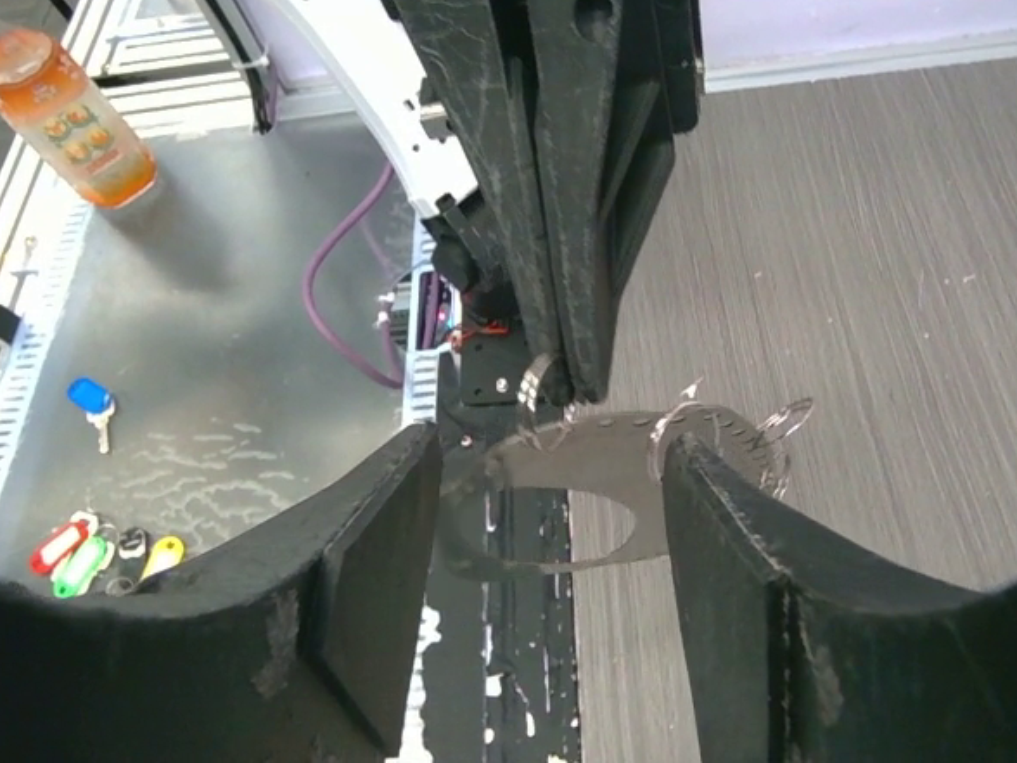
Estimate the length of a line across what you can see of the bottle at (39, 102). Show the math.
Physical span ≈ 7.5 cm
Edge pixels: (13, 127), (78, 67)
Span in pixels = √((78 - 13)² + (127 - 67)²) = 88 px
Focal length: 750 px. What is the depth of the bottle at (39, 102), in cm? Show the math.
Distance = focal length · physical span / span in pixels = 750 · 7.5 / 88 = 63.9 cm
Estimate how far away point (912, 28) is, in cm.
77.7
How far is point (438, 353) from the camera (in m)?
0.618
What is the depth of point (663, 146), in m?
0.193
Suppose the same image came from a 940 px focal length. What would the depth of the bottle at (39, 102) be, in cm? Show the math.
Distance = focal length · physical span / span in pixels = 940 · 7.5 / 88 = 80.1 cm
